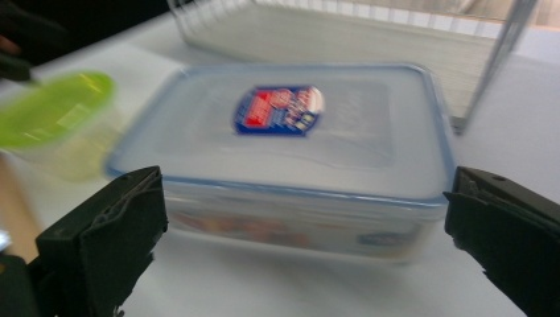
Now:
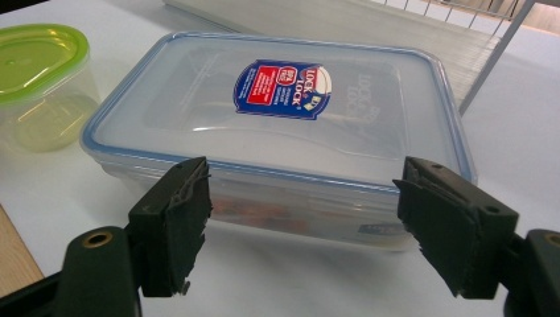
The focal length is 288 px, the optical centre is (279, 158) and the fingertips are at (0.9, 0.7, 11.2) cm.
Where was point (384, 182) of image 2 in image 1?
[375, 192]
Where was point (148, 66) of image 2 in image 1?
[161, 100]
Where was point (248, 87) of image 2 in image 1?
[246, 112]
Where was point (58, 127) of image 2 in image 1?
[89, 159]
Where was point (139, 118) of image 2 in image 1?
[152, 146]
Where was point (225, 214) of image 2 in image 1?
[230, 231]
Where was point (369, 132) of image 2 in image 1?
[358, 146]
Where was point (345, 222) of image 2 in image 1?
[341, 233]
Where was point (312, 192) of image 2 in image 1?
[301, 204]
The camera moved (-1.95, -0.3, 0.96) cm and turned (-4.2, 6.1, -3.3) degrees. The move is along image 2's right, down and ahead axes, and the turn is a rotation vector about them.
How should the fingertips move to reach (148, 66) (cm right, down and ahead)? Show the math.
In image 1: (161, 100)
Lens distortion: small
With the camera's turn undone = (161, 100) rotated by (4.2, -6.1, 3.3) degrees = (125, 66)
Disparity in x = 125 - 148 = -23 px
Pixels from centre = 125 - 279 = -154 px
Depth = (focal length · move right - pixels from centre · move ahead) / disparity = (288 · (-1.95) - (-154) · 0.96) / (-23) = (-561.6 - (-147.84)) / (-23) = -413.76 / (-23) = 18.0 cm
Right of the camera = (x - centre x) · depth / focal length = (148 - 279) · 18.0 / 288 = -8.2 cm
Down from the camera = (y - centre y) · depth / focal length = (66 - 158) · 18.0 / 288 = -5.8 cm
Offset = (right, down, depth) - fingertips = (-8.2, -5.8, 18.0) - (0.9, 0.7, 11.2) = (-9.1, -6.5, 6.8) cm
Would closing now pinch that exact spot? no
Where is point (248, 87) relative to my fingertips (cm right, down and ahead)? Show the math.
In image 1: (246, 112)
Lens distortion: small
With the camera's turn undone = (246, 112) rotated by (4.2, -6.1, 3.3) degrees = (217, 86)
Disparity in x = 217 - 248 = -31 px
Pixels from centre = 217 - 279 = -62 px
Depth = (focal length · move right - pixels from centre · move ahead) / disparity = (288 · (-1.95) - (-62) · 0.96) / (-31) = (-561.6 - (-59.52)) / (-31) = -502.08 / (-31) = 16.2 cm
Right of the camera = (x - centre x) · depth / focal length = (248 - 279) · 16.2 / 288 = -1.7 cm
Down from the camera = (y - centre y) · depth / focal length = (87 - 158) · 16.2 / 288 = -4.0 cm
Offset = (right, down, depth) - fingertips = (-1.7, -4.0, 16.2) - (0.9, 0.7, 11.2) = (-2.6, -4.7, 5.0) cm
Would closing now pinch that exact spot? no
